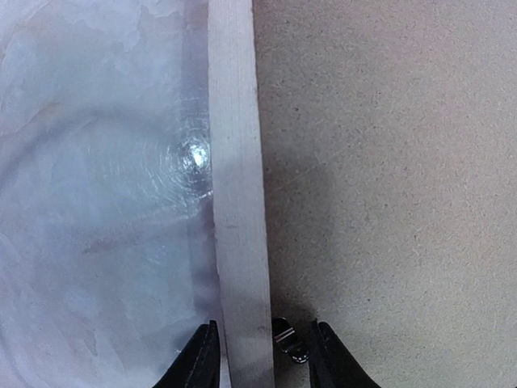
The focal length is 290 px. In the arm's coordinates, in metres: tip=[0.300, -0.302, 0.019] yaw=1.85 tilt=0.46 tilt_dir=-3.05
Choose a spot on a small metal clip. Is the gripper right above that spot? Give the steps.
Small metal clip: at (286, 339)
Going straight down, the gripper lands at: (262, 335)
Offset right in the picture ≈ 0.009 m
Offset up in the picture ≈ -0.002 m
Picture right, in the arm's axes = (cos(yaw), sin(yaw)) = (cos(1.85), sin(1.85)) = (-0.276, 0.961)
Picture up, in the arm's axes = (-sin(yaw), cos(yaw)) = (-0.961, -0.276)
Move = offset right · picture right + offset up · picture up = 0.009 · (-0.276, 0.961) + (-0.002) · (-0.961, -0.276) = (-0.001, 0.009) m
Target = tip + move = (0.300, -0.302) + (-0.001, 0.009) = (0.299, -0.293) m
Length of the move = √((-0.001)² + 0.009²) = 0.009 m
Lined up (within 0.02 m)? 0.009 < 0.02, so yes
